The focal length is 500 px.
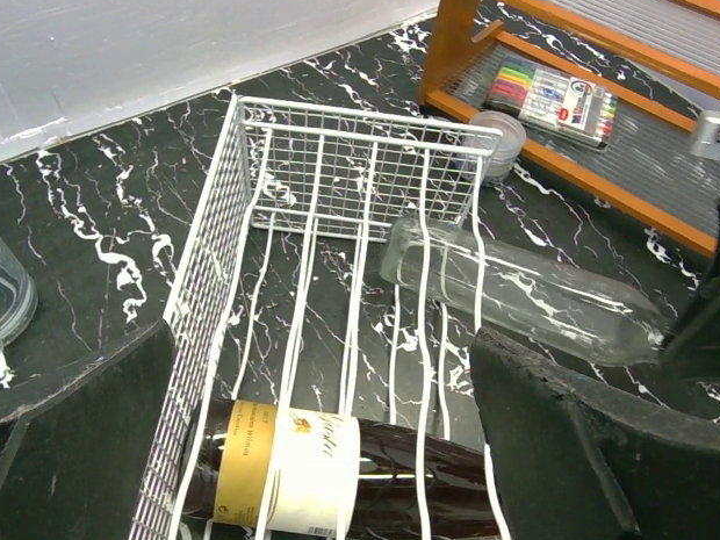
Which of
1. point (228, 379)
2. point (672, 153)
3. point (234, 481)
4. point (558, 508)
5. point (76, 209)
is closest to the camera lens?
point (558, 508)

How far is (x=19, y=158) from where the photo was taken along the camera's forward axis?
49.9 centimetres

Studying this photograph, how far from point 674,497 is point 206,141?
549mm

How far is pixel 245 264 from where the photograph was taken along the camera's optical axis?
458 mm

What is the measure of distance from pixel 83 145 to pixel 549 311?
49.0cm

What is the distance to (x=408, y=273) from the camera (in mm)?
433

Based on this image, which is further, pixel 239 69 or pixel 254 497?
pixel 239 69

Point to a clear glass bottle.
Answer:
(516, 290)

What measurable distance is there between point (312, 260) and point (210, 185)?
0.561ft

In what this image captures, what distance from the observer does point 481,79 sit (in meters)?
0.635

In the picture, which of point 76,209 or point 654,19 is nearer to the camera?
point 76,209

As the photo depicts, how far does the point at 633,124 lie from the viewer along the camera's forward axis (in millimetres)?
626

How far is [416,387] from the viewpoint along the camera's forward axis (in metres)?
0.411

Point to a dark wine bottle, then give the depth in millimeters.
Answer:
(353, 470), 292 millimeters

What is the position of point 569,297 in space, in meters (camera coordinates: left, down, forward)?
(-0.161, 0.022, 0.398)

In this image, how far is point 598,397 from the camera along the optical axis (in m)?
0.094

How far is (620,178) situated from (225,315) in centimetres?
45.0

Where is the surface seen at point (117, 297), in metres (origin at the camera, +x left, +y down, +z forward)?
(0.212, 0.024, 0.423)

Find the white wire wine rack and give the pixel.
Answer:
(353, 157)

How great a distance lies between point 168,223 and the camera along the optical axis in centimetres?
47.4

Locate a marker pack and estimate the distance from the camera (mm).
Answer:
[556, 99], 595 mm
